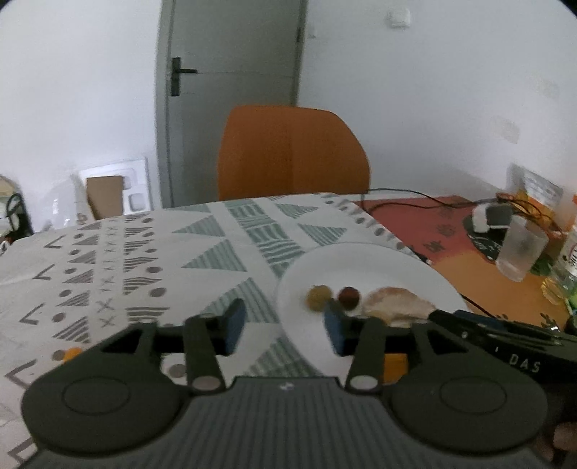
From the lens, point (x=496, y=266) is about 39.0 centimeters away.
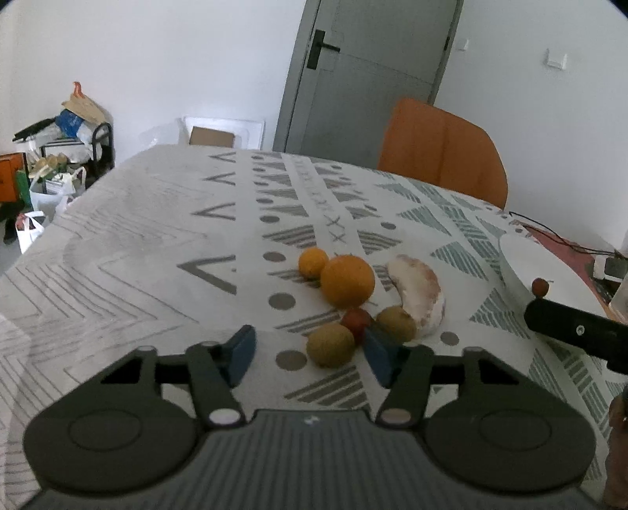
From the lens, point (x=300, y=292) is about 20.9 centimeters away.
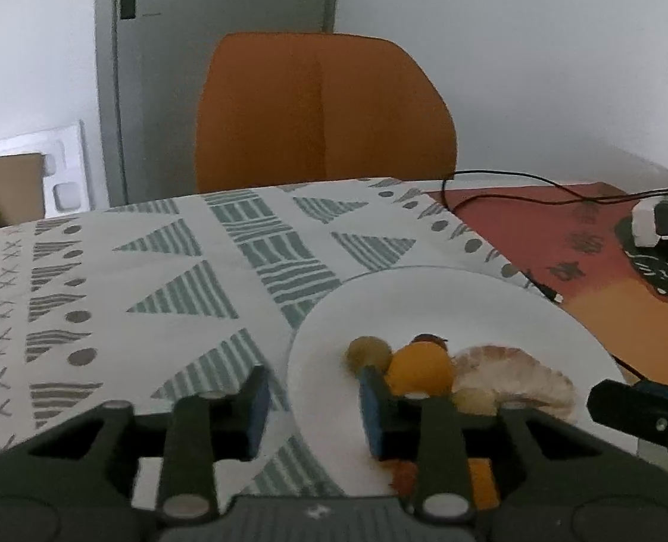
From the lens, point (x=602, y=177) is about 75.4 centimeters away.
